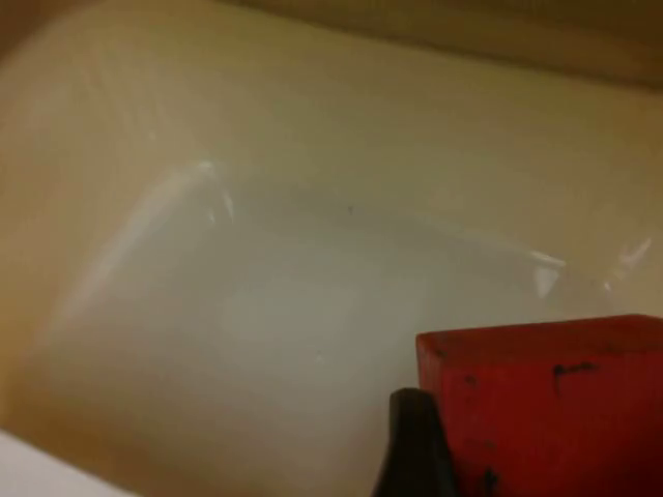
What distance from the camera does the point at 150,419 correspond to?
0.32 m

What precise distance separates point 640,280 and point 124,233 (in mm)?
295

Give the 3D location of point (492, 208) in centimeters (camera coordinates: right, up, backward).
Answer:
(9.4, 3.4, -36.6)

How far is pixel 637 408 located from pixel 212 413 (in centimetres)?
25.1

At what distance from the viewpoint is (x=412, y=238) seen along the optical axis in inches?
14.85

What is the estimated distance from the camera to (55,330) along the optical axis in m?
0.35

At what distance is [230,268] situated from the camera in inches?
14.46

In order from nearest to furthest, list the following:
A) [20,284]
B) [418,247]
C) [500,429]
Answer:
[500,429] < [20,284] < [418,247]

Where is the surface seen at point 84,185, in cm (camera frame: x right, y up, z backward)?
(-14.1, 4.6, -36.4)

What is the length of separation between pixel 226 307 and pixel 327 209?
9.0cm

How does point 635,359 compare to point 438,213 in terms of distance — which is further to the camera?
point 438,213

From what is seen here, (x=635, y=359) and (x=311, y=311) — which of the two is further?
(x=311, y=311)

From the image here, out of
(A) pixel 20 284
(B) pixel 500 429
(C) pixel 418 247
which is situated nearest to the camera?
(B) pixel 500 429

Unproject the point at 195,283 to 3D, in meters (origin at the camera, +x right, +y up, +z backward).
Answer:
(-0.077, -0.010, -0.362)

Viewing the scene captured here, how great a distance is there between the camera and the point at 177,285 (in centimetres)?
36.1

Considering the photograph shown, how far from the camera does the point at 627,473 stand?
93 mm

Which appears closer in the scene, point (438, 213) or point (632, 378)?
point (632, 378)

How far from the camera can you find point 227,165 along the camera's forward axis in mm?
413

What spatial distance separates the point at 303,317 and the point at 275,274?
3.3 centimetres

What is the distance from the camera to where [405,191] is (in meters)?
0.38

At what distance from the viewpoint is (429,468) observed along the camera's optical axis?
0.09 metres

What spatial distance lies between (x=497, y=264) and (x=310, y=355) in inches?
4.80

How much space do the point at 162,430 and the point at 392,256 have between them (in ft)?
0.52
